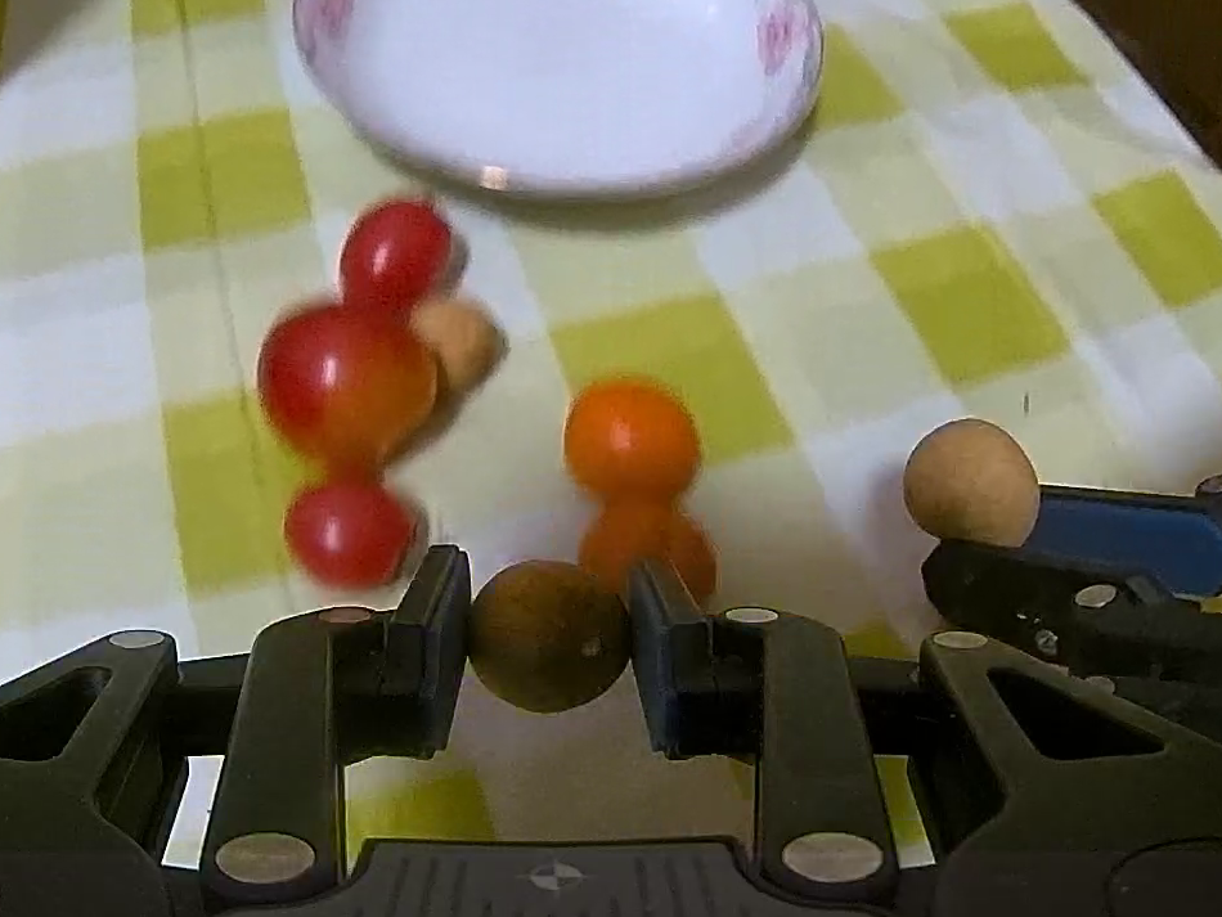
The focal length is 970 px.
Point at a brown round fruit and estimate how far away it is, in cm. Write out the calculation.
Position in the image: (549, 637)
Opposite edges: (551, 561), (551, 714)
Apparent span = 714 − 561 = 153 px
Actual span ≈ 2.4 cm
Depth = focal length × actual span ÷ apparent span = 970 × 2.4 ÷ 153 = 15.2 cm
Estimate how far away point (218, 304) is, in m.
0.269
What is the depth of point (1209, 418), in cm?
27.8
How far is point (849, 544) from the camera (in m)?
0.247
